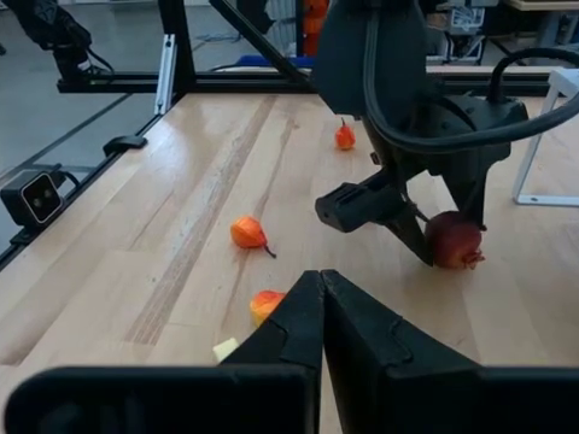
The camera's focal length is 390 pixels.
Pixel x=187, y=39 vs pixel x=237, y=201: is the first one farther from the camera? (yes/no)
Yes.

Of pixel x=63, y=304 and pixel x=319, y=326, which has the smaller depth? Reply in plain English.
Pixel x=319, y=326 is closer.

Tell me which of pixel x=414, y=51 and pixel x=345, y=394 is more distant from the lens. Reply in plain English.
Pixel x=414, y=51, I'd say.

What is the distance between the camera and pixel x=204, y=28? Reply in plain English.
3686 millimetres, roughly.

